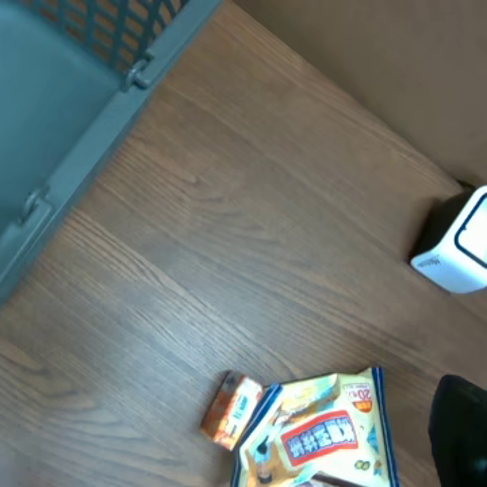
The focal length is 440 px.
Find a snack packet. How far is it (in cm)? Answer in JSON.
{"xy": [315, 440], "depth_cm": 48.1}
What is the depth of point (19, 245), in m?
0.221
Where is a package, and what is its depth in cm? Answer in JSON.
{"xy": [237, 398], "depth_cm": 48.0}
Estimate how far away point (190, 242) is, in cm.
53.9
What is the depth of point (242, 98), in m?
0.597
